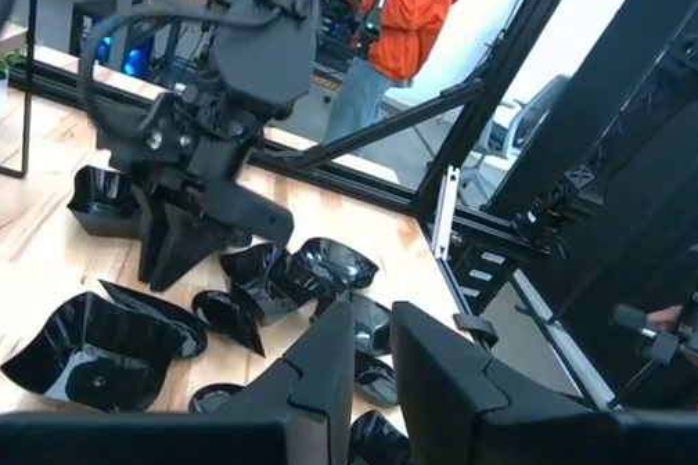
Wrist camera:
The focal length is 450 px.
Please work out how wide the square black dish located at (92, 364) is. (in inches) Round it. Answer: 3
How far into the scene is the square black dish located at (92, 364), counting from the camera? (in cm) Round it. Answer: 32
